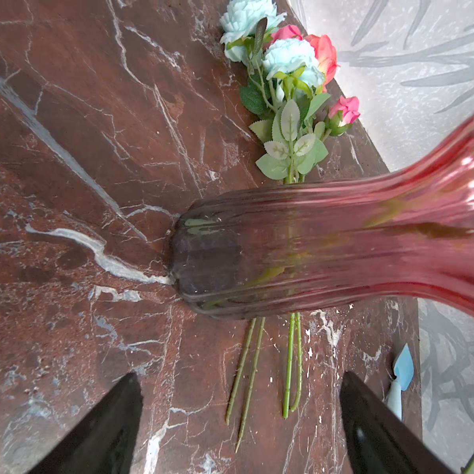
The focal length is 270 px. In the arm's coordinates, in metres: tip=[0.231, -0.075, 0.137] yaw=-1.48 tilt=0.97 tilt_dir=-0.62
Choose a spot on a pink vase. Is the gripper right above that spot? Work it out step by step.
Pink vase: at (284, 249)
Where the gripper would land: (106, 344)
Offset right in the picture: about 0.052 m
Offset up in the picture: about 0.054 m
Picture right, in the arm's axes = (cos(yaw), sin(yaw)) = (cos(-1.48), sin(-1.48)) = (0.091, -0.996)
Picture up, in the arm's axes = (-sin(yaw), cos(yaw)) = (0.996, 0.091)
Move = offset right * picture right + offset up * picture up = 0.052 * (0.091, -0.996) + 0.054 * (0.996, 0.091) = (0.059, -0.047) m
Target = tip + move = (0.231, -0.075) + (0.059, -0.047) = (0.290, -0.122) m
Length of the move = sqrt(0.059^2 + (-0.047)^2) = 0.075 m
Lined up (within 0.02 m)? 0.075 >= 0.02, so no
